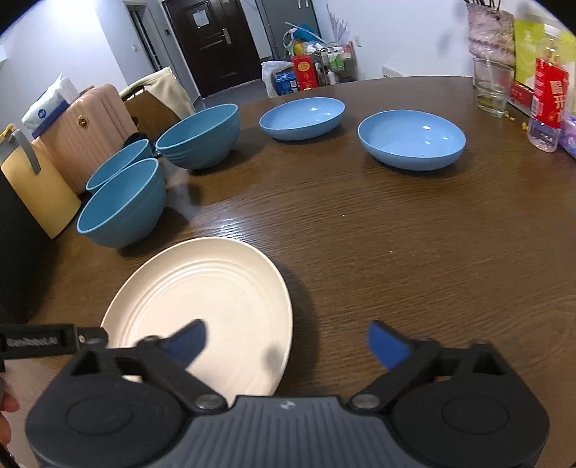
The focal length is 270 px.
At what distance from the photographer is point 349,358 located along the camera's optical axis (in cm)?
18.3

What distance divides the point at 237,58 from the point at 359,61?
3.24 m

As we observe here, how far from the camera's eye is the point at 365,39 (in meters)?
1.23

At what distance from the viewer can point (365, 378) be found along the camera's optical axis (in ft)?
0.56

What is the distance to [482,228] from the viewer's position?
21.8cm

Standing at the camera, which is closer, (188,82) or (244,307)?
(244,307)

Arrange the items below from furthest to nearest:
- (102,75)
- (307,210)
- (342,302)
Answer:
1. (102,75)
2. (307,210)
3. (342,302)

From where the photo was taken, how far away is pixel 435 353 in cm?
7.6

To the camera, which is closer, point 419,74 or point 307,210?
point 307,210

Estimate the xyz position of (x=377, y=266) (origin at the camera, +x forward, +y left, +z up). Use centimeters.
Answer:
(22.6, -7.6, -0.5)

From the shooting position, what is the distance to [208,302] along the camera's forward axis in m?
0.24

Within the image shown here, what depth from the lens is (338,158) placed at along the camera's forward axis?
0.34 meters

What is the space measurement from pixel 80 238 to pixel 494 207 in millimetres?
681

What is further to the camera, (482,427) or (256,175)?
(256,175)

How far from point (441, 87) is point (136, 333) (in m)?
0.76

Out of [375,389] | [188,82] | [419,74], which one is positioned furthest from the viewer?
[188,82]

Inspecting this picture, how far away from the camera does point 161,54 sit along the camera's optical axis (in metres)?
2.75

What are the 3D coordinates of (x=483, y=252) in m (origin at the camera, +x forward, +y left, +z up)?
(0.203, -0.181, 0.008)

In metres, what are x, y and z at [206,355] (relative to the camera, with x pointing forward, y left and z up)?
(0.207, 0.070, -0.080)

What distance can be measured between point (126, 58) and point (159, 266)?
317.0 cm

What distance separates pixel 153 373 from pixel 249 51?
5062mm

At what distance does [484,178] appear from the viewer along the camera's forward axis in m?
0.26

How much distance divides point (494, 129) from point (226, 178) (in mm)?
466
